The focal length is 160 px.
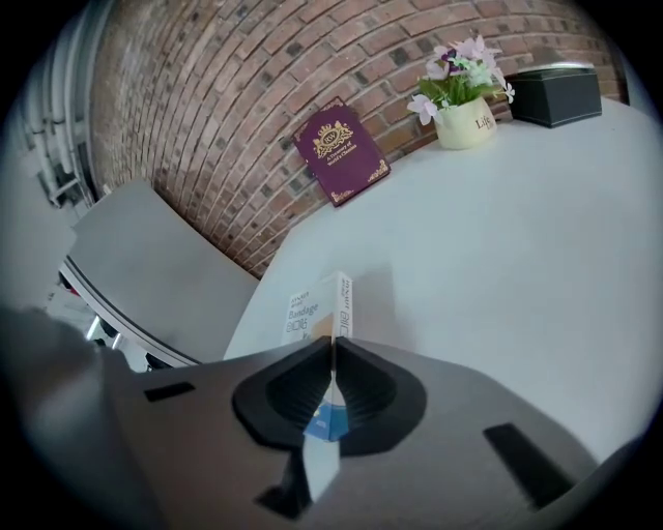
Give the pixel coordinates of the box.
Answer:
[318, 304]

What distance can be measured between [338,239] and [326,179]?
0.538 feet

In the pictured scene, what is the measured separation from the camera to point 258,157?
42.0 cm

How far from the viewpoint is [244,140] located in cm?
37.9

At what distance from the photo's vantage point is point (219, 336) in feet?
1.790

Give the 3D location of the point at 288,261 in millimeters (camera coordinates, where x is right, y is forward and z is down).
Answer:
(-113, 388, 5)

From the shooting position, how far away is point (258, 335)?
0.834 feet

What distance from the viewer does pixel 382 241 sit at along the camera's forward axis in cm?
20.4

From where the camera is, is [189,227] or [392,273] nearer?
[392,273]

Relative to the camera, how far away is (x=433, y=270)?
0.130 meters

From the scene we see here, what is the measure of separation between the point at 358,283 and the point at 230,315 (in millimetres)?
707

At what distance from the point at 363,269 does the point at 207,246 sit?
785mm

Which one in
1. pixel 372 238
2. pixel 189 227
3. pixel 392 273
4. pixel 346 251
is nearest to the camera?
pixel 392 273

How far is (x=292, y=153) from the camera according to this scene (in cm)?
40.4

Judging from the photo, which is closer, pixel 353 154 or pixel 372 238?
pixel 372 238

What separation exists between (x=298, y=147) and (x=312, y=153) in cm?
4.3

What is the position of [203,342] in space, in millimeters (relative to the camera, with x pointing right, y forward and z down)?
(-529, 486, 339)

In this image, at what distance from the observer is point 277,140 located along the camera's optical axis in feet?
1.240
